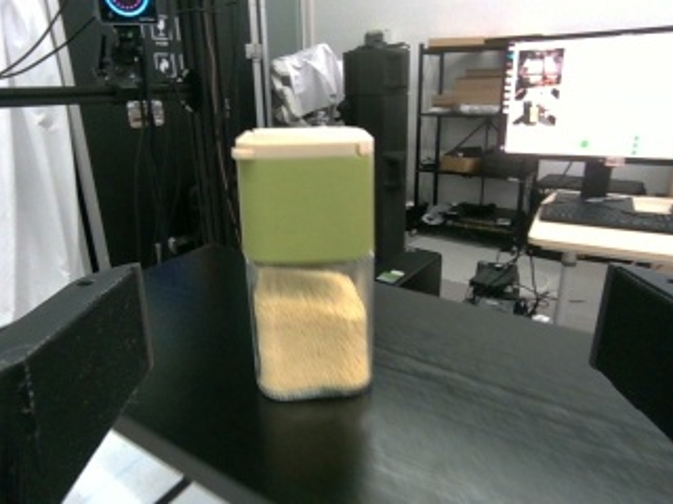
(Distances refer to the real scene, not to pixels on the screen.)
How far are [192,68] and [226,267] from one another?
1.030m

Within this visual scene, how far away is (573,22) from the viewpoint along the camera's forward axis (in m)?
2.523

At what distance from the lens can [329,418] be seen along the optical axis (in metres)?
0.214

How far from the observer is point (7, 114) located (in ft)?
4.647

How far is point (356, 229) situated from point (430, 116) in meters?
3.002

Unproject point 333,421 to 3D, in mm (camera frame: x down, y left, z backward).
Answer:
(79, 2, -213)

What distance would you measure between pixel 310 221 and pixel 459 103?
2916 mm

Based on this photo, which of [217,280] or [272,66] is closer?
[217,280]

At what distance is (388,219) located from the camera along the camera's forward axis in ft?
8.141

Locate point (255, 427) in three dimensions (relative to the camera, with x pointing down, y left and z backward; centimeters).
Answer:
(8.1, 3.7, -20.9)

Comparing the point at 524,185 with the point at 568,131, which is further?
the point at 524,185

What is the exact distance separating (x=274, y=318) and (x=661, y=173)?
2.725 m

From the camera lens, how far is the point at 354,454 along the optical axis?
0.194 meters

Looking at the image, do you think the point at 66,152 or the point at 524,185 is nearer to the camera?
the point at 66,152

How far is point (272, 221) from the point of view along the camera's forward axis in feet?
0.641

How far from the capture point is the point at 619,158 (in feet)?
4.359

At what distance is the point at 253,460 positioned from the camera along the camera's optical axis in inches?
7.51
